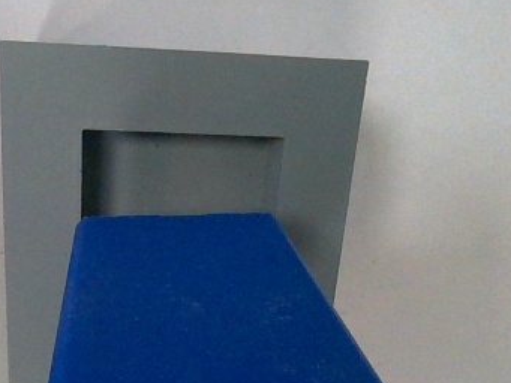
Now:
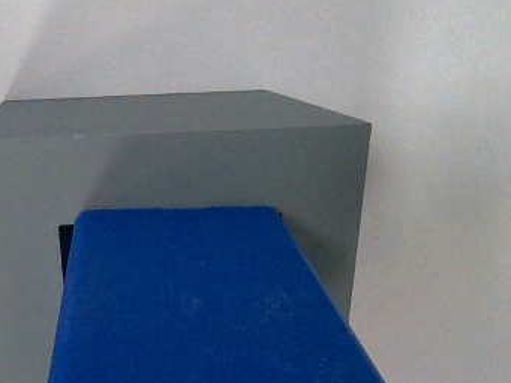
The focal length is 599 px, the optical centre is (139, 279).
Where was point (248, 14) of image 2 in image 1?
out of view
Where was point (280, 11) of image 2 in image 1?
out of view
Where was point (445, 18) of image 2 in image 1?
out of view
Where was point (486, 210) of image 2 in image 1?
[489, 156]
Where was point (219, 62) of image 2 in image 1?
[224, 32]
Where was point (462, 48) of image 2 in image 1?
[448, 3]
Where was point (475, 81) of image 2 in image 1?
[464, 33]
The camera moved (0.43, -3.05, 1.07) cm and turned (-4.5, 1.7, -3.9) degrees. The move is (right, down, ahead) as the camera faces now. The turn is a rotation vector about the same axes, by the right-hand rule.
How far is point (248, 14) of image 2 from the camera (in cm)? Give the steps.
Match in image 1: out of view, so can't triangulate
Estimated depth ~ 18.3 cm
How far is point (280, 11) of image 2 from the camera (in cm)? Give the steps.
Match in image 1: out of view, so can't triangulate
Estimated depth ~ 18.4 cm
